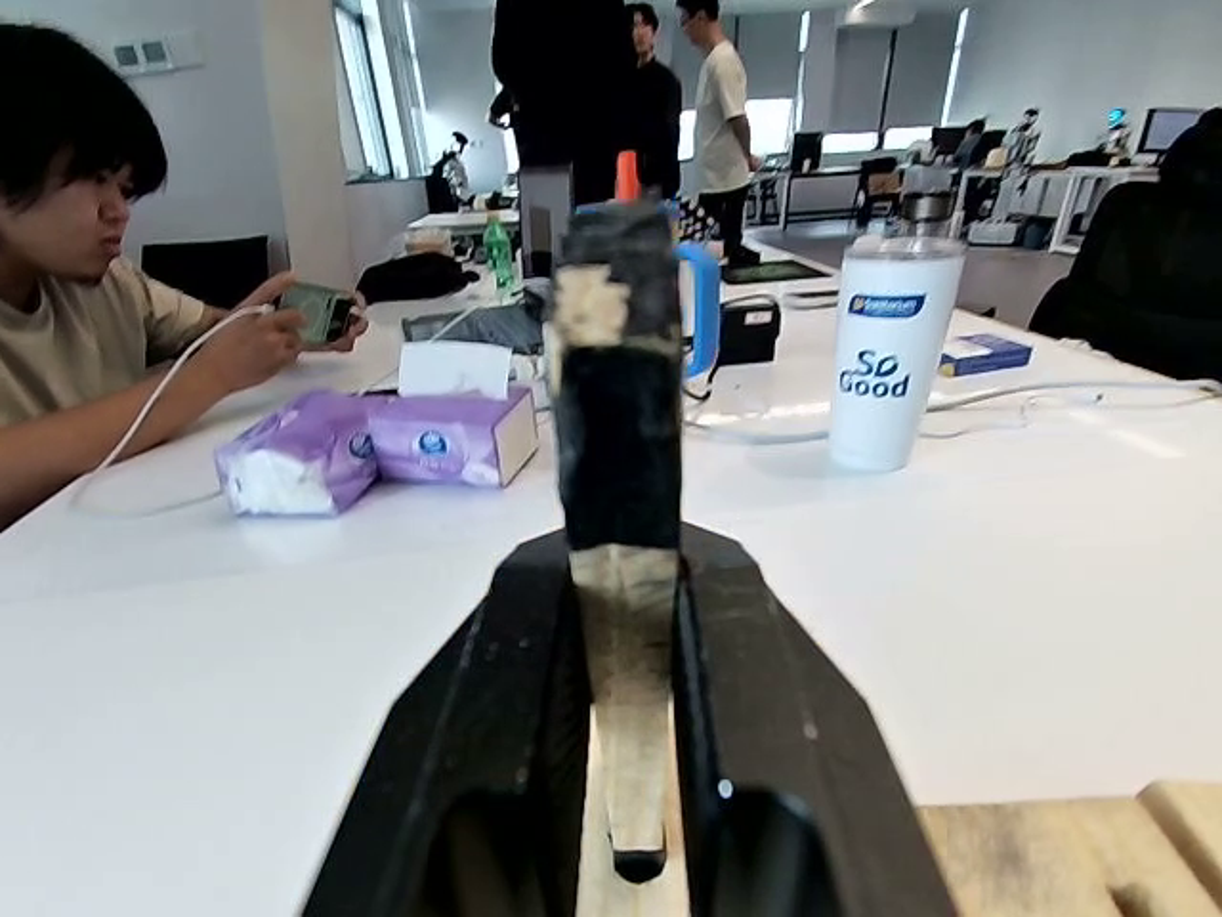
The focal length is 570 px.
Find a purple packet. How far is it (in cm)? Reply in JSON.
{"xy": [302, 463], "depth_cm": 46.4}
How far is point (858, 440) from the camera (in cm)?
48.7
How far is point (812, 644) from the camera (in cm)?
6.6
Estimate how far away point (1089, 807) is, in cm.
20.7
